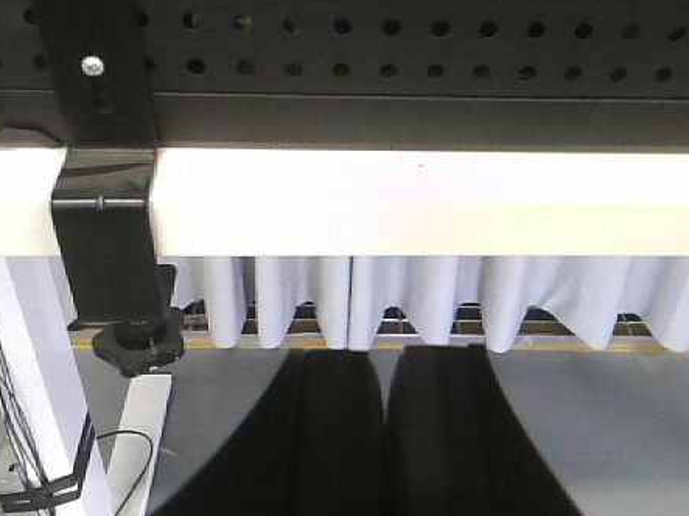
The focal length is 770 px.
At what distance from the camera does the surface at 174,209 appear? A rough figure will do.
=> 258 millimeters
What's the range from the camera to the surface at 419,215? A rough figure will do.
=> 264 millimeters
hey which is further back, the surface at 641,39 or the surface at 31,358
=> the surface at 31,358
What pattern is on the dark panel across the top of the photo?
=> It has rows of small round holes.
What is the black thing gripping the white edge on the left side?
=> a clamp
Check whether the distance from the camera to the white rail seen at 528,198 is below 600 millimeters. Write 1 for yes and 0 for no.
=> 1
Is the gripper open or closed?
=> closed or nearly closed
